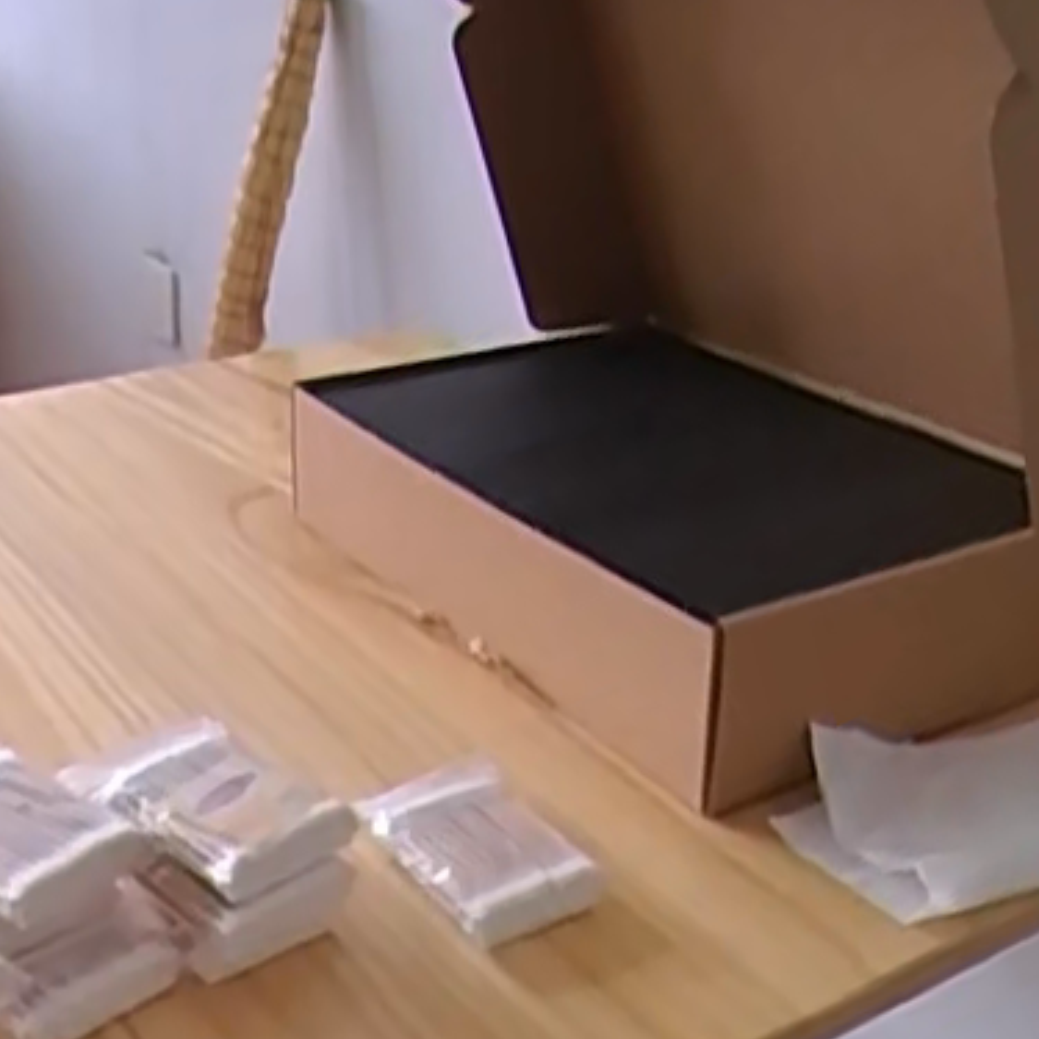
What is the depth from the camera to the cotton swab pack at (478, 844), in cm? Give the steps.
Opposite edges: (355, 806), (600, 895)
True size parallel to the image plane: about 9.4 cm
Size in the image = sqrt((600 - 355)^2 + (895 - 806)^2) = 261 px
Focal length: about 1580 px
Distance = focal length * true size / size in the image = 1580 * 9.4 / 261 = 56.9 cm
